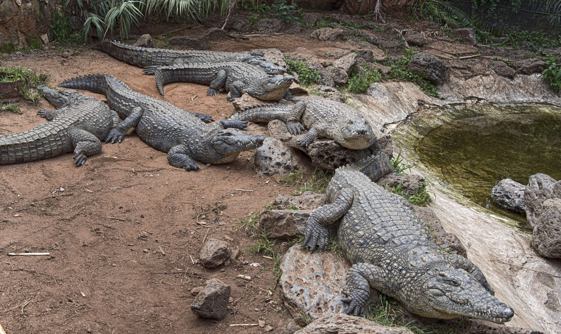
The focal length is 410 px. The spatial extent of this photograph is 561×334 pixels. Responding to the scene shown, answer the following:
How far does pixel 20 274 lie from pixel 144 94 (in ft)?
14.6

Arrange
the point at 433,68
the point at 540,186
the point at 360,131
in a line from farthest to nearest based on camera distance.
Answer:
1. the point at 433,68
2. the point at 540,186
3. the point at 360,131

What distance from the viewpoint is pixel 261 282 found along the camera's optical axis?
3727 millimetres

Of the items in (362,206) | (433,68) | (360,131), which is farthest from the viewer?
(433,68)

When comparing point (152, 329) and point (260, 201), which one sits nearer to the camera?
point (152, 329)

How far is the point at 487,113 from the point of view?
9.71 m

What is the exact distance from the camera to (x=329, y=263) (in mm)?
3834

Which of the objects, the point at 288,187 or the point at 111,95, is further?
the point at 111,95

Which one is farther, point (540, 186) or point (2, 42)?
point (2, 42)

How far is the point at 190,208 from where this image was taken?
456cm

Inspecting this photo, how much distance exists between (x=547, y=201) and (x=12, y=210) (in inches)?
249

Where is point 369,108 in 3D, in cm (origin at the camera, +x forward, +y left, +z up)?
(832, -182, 119)

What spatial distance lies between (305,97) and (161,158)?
2.66 m

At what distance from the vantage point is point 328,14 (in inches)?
503

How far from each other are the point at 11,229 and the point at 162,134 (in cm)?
238

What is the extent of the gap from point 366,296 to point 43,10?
8787mm

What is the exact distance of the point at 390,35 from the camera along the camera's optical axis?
39.0 feet

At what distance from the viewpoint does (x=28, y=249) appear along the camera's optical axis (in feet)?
12.0

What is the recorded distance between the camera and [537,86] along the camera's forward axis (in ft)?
35.8

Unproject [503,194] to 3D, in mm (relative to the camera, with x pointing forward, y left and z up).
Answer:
(6223, -3405, -428)

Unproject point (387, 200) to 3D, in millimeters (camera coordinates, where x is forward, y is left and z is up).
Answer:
(3969, -1040, -323)

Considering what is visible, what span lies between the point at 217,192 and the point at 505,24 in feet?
41.7

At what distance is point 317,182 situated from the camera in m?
5.18
